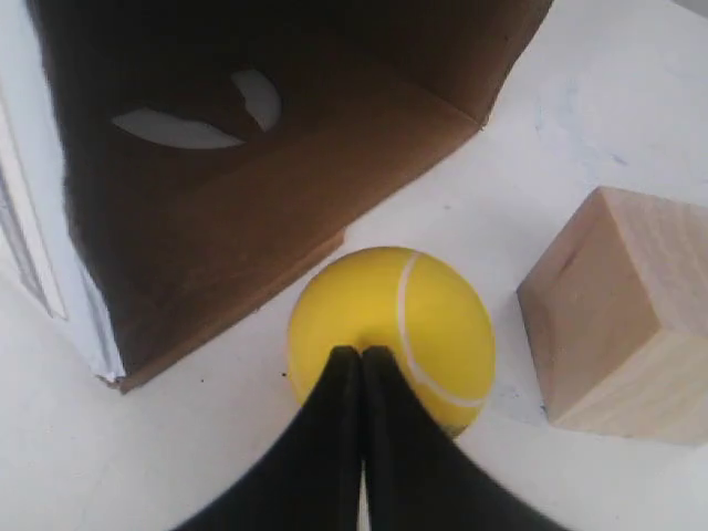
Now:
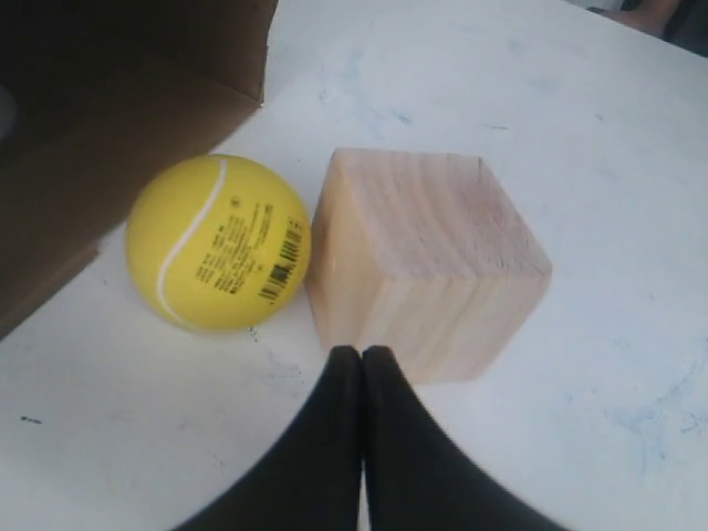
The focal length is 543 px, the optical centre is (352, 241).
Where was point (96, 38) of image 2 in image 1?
[342, 46]
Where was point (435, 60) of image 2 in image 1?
[652, 105]
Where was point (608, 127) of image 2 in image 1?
out of view
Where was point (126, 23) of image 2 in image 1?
[372, 37]
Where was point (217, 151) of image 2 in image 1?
[441, 165]
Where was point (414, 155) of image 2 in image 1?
[678, 205]
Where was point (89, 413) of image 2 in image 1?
hidden
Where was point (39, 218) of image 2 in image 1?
[298, 201]
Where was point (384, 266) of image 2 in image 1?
[658, 313]
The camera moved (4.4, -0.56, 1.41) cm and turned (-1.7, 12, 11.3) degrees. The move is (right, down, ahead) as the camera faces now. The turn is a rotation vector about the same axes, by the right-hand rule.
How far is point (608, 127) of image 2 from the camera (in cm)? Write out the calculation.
Same point in image 1: out of view, so can't triangulate
Depth by eye ≈ 40.3 cm
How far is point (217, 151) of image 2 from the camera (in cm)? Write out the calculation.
Same point in image 1: (441, 165)
Lens distortion: small
Corrected for the turn = (441, 165) rotated by (1.7, -12, -11.3) degrees = (309, 145)
Disparity in x = 309 − 217 = 92 px
Pixels from centre = 309 − 352 = -43 px
Depth = (focal length × move right − pixels from centre × move ahead) ÷ disparity = (543 × 4.4 − (-43) × 1.41) ÷ 92 = (2389.2 − (-60.63)) ÷ 92 = 2449.83 ÷ 92 = 26.6 cm
